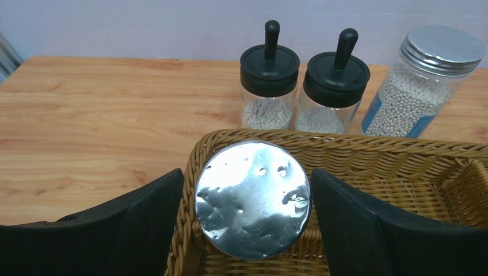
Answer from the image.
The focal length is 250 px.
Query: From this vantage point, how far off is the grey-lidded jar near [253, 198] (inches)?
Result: 4.6in, roughly.
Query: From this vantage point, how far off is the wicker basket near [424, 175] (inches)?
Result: 10.7in, roughly.
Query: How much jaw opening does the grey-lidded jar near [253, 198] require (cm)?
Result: I'd say 5.5cm.
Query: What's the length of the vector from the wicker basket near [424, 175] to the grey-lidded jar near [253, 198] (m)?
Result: That's roughly 0.246m.
